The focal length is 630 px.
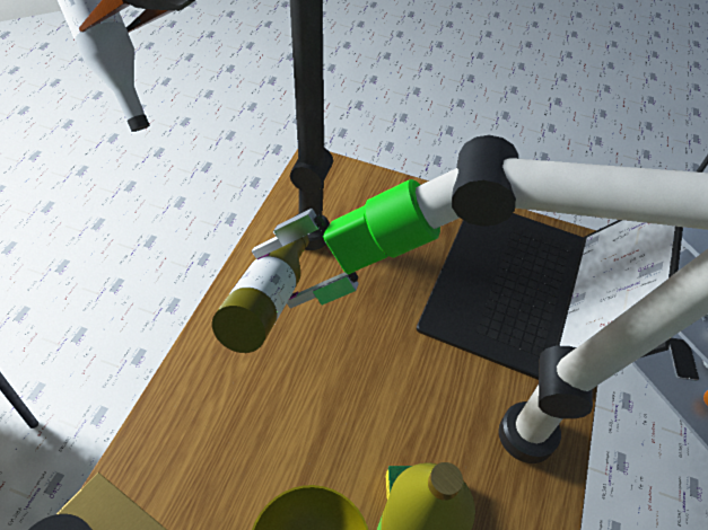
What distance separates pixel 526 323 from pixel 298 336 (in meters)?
0.383

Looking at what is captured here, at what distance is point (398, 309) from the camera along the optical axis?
3.495 feet

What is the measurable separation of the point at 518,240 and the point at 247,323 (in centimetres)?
66.9

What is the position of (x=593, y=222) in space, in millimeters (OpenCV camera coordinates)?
(951, -168, 2485)

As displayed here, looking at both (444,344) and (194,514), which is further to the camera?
(444,344)

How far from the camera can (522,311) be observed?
3.499 ft

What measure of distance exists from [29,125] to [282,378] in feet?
7.129

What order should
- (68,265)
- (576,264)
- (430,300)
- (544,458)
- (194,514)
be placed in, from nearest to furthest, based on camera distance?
(194,514)
(544,458)
(430,300)
(576,264)
(68,265)

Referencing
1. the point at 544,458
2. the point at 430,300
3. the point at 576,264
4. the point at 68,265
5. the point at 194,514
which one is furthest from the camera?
the point at 68,265

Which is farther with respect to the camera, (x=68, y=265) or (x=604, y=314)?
(x=68, y=265)

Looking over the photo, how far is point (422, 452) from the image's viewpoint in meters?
0.911

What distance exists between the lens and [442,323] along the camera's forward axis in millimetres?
1040

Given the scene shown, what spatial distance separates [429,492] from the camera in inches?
22.94

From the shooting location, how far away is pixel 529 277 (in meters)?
1.114

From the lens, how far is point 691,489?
1.832 metres

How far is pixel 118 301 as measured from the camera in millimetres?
2092

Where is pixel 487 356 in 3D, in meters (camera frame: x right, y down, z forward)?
(0.215, 0.148, 1.008)

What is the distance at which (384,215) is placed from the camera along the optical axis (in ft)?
2.181

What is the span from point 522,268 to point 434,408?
326 millimetres

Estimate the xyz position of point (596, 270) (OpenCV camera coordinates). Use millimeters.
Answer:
(418, 9, 1077)

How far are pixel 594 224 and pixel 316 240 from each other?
171.0cm

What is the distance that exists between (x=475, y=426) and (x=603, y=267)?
0.361 m

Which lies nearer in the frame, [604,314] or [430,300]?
[604,314]
